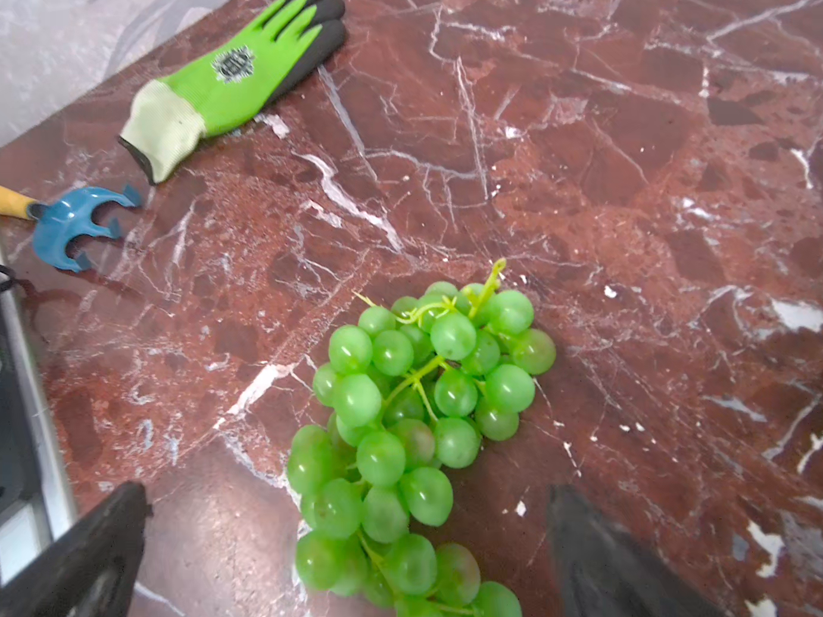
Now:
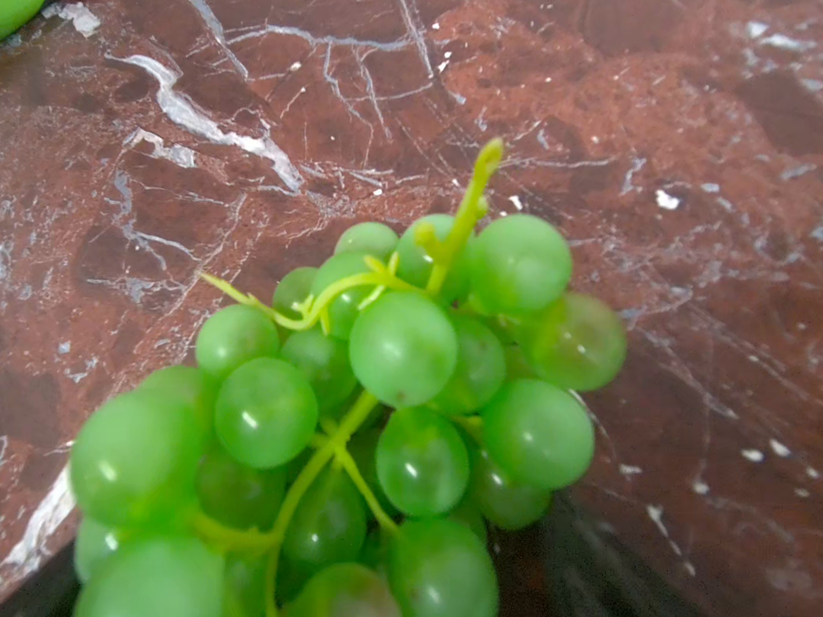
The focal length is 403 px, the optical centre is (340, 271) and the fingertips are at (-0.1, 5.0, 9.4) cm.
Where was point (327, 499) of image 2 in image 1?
[408, 400]
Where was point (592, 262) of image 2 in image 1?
[560, 318]
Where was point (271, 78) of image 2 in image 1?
[390, 183]
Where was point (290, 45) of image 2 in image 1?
[404, 165]
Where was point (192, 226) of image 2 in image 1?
[336, 260]
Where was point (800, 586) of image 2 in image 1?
[633, 490]
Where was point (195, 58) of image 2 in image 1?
[346, 163]
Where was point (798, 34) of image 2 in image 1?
[711, 210]
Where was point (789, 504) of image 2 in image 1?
[637, 453]
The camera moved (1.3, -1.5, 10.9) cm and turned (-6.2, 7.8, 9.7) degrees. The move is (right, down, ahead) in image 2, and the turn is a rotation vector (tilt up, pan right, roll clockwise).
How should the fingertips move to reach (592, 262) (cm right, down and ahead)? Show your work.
Match in image 1: (560, 318)
Lens distortion: small
Without the rotation = (560, 318) rotated by (6.2, -7.8, -9.7) degrees = (494, 242)
Parallax in x = 494 - 592 = -98 px
Pixels from centre = 494 - 340 = 154 px
Depth = (focal length × move right - pixels from centre × move ahead) / parallax = (403 × 1.3 - 154 × 10.9) / (-98) = (523.9 - 1678.6) / (-98) = -1154.7 / (-98) = 11.8 cm
Right of the camera = (x - centre x) × depth / focal length = (592 - 340) × 11.8 / 403 = 7.4 cm
Down from the camera = (y - centre y) × depth / focal length = (262 - 271) × 11.8 / 403 = -0.3 cm
Offset = (right, down, depth) - fingertips = (7.4, -0.3, 11.8) - (-0.1, 5.0, 9.4) = (7.5, -5.3, 2.4) cm
Between the fingers? no
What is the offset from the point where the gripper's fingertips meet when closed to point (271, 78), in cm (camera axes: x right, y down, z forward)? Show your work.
Match in image 1: (390, 183)
Lens distortion: small
Without the rotation = (390, 183) rotated by (6.2, -7.8, -9.7) degrees = (316, 134)
Parallax in y = 134 - 78 = 56 px
Pixels from centre = 134 - 271 = -137 px
Depth = (focal length × move down - pixels from centre × move ahead) / parallax = (403 × (-1.5) - (-137) × 10.9) / 56 = (-604.5 - (-1493.3)) / 56 = 888.8 / 56 = 15.9 cm
Right of the camera ≈ -2.7 cm
Down from the camera ≈ -7.1 cm
Offset = (right, down, depth) - fingertips = (-2.7, -7.1, 15.9) - (-0.1, 5.0, 9.4) = (-2.6, -12.1, 6.5) cm
Between the fingers? no
